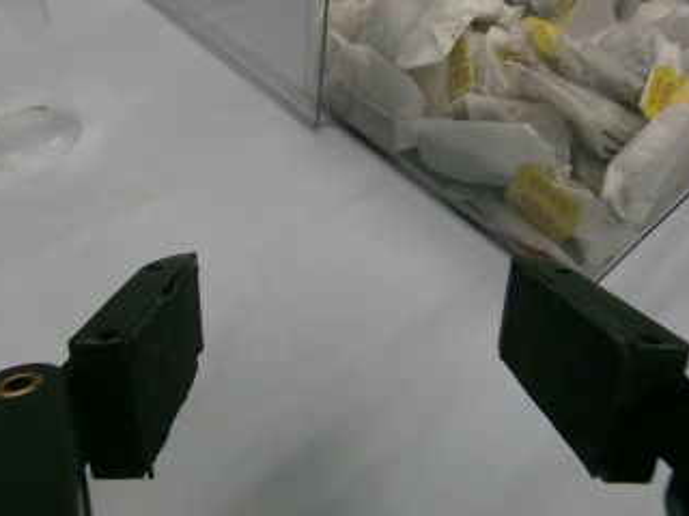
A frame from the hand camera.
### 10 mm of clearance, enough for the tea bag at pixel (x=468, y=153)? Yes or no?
no

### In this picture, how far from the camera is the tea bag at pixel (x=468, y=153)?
178 mm

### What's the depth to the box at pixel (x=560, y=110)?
157 mm

